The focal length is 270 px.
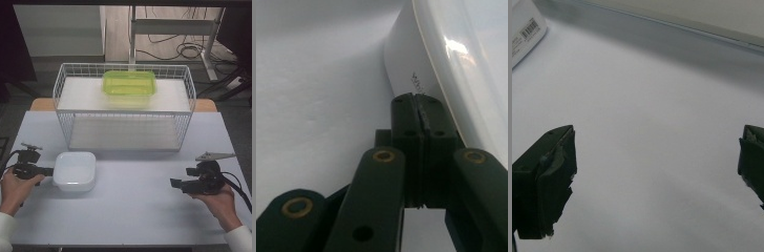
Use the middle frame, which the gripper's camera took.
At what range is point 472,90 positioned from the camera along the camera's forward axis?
85 mm

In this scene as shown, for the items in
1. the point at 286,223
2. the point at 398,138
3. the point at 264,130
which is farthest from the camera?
the point at 264,130

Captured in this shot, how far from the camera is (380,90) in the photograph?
5.47 inches

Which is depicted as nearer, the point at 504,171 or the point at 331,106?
the point at 504,171

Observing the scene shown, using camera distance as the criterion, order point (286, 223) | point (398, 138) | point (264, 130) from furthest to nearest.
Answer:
point (264, 130), point (398, 138), point (286, 223)

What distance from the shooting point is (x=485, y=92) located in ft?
0.28

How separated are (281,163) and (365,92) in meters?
0.05

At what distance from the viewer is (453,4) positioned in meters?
0.09

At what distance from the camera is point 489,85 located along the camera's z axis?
3.44 inches

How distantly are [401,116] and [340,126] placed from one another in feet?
0.15

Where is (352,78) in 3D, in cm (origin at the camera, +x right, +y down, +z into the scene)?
(-1.5, -2.4, 13.6)

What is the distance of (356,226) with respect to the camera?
0.178 ft

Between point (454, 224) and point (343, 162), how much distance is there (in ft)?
0.22

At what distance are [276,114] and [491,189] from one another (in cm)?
9.9

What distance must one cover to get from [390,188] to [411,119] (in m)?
0.03

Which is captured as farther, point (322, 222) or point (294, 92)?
point (294, 92)

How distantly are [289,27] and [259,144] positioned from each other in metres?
0.06

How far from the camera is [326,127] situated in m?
0.13

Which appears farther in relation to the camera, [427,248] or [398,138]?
[427,248]

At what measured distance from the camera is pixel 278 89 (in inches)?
4.93

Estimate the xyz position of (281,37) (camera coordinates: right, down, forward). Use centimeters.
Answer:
(-4.8, -4.3, 12.9)

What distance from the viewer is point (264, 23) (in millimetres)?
128

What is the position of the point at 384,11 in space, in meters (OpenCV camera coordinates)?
(0.001, -0.064, 0.147)
